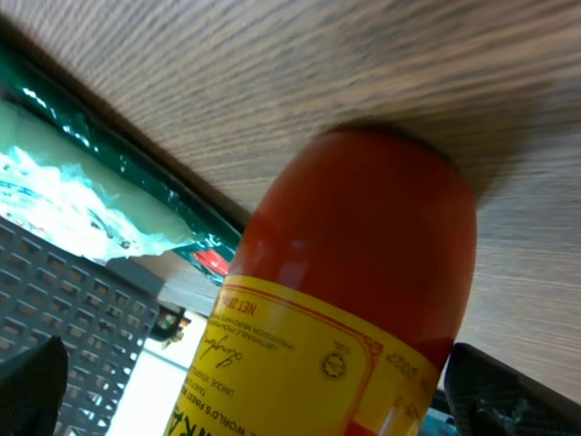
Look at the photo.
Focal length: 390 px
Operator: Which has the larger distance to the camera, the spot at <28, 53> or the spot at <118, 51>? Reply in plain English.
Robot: In terms of distance to the camera, between the spot at <28, 53> and the spot at <118, 51> the larger belongs to the spot at <28, 53>.
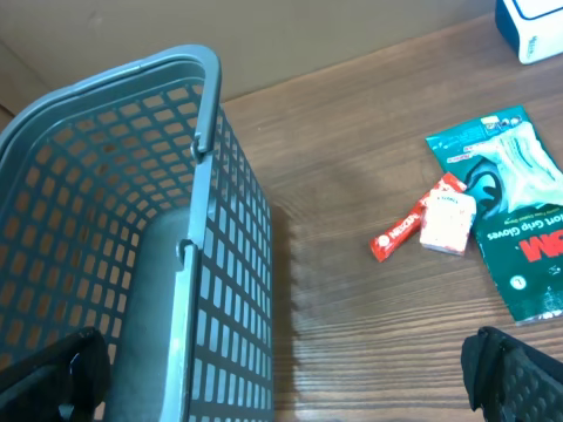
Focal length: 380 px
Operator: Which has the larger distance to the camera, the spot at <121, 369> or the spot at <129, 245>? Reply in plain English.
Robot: In terms of distance to the camera, between the spot at <121, 369> and the spot at <129, 245> the larger belongs to the spot at <129, 245>.
